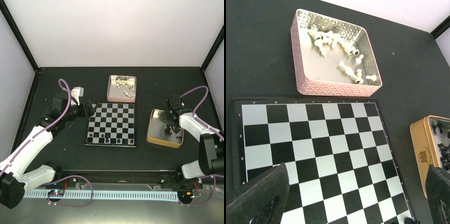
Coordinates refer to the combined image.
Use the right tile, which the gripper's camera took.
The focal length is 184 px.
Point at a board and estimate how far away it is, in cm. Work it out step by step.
Pixel: (319, 149)
Edges: (233, 161), (395, 160)
Span in pixels = sqrt((395 - 233)**2 + (161 - 160)**2) = 162 px
True span ~ 27.5 cm
Depth = focal length * true span / span in pixels = 184 * 27.5 / 162 = 31.2 cm
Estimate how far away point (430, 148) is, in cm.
39.1
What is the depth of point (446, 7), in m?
0.695
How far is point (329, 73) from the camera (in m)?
0.396
